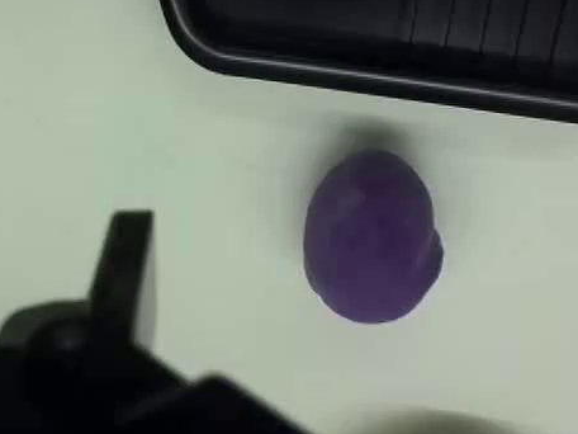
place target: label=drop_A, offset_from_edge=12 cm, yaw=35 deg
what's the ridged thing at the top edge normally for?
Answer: It looks like a tray, normally used to hold or carry items.
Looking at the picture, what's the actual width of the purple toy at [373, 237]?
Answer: 2.6 inches.
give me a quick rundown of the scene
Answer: A smooth purple object sits on a pale surface, with part of a black tray along the top right. Dark, blurry gripper parts show at the lower left, and nothing is being held.
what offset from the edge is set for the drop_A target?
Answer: 12 cm
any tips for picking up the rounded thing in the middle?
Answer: Close the jaws slowly around its widest part and use light force, since its smooth curved surface could roll or slip.
